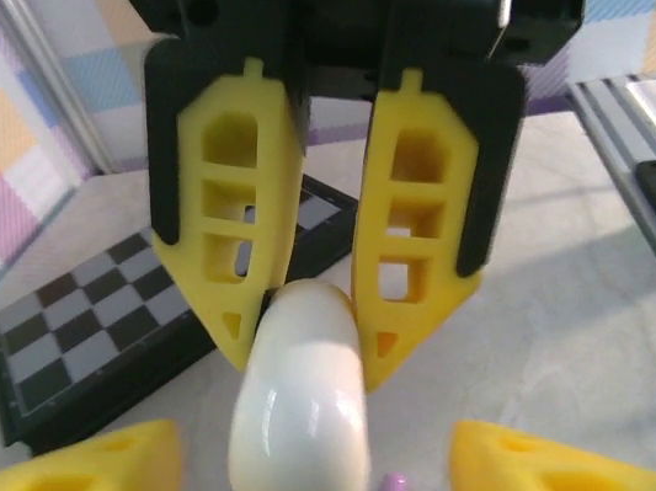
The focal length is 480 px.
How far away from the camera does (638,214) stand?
1.464 ft

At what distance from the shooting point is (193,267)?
98 millimetres

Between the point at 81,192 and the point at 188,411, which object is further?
the point at 81,192

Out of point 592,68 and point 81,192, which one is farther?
point 81,192

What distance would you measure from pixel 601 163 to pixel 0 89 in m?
0.768

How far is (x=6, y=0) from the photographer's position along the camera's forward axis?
65.3 cm

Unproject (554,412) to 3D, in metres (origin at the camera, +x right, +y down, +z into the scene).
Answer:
(0.149, 0.110, 0.316)

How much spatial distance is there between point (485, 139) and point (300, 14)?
0.150ft

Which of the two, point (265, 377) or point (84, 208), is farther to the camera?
point (84, 208)

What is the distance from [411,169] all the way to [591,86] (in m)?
0.653

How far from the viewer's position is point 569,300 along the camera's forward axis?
0.384 m

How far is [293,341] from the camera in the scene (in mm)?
82

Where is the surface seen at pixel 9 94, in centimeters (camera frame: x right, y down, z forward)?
(-45.3, -21.5, 67.5)

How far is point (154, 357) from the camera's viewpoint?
1.275 ft

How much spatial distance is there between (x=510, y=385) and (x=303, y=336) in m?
0.299

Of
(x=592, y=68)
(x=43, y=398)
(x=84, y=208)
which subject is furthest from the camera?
(x=84, y=208)

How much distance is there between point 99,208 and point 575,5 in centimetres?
68.8

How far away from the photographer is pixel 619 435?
0.297 metres

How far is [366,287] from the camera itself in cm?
9.6

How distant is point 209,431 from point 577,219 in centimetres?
37.4

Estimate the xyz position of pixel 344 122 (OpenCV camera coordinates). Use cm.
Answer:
(2.4, -18.5, 73.8)

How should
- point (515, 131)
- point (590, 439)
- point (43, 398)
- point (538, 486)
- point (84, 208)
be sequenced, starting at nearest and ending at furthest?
point (538, 486) < point (515, 131) < point (590, 439) < point (43, 398) < point (84, 208)

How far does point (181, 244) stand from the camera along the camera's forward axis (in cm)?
9.7
